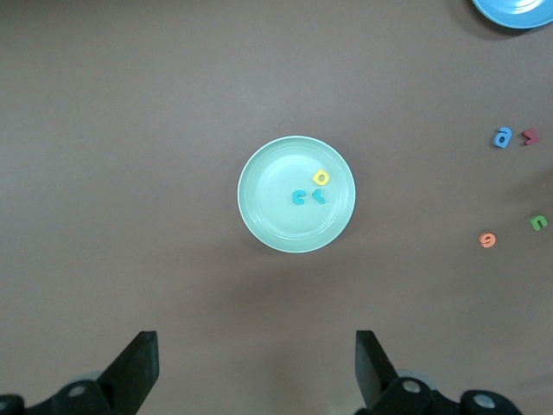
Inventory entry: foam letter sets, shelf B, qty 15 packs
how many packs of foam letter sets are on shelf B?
The entry lists 15 packs.
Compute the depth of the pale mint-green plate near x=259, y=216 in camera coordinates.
0.582 m
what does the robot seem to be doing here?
It looks like it's sorting or gathering small toy letters onto a plate.
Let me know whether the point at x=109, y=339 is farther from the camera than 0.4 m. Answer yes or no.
yes
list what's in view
two plates, colorful toy letters, dark gripper fingers, plain grey-brown surface
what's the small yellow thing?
a toy letter, looks like a D or O
